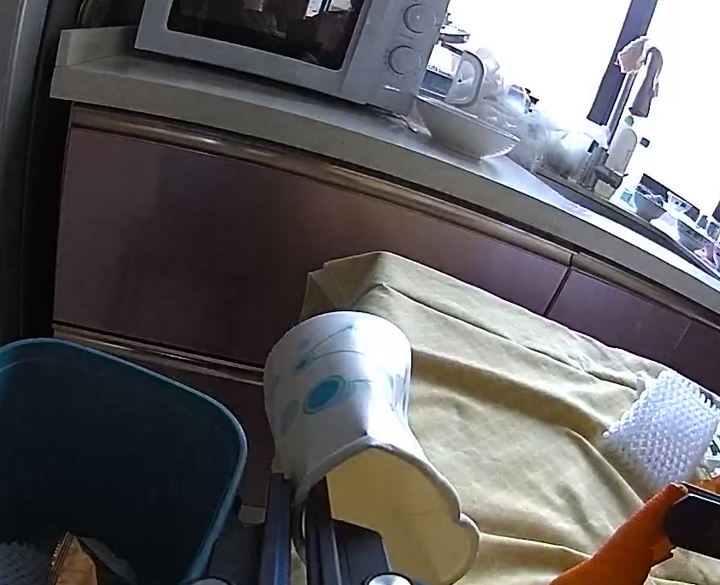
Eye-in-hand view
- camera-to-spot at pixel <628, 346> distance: 85.3 centimetres
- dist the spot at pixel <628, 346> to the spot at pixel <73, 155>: 91.2 centimetres
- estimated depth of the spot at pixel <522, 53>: 124.8 centimetres
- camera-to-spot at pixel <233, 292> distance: 69.2 centimetres
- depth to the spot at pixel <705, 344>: 89.3 centimetres
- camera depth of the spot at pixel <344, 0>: 70.2 centimetres
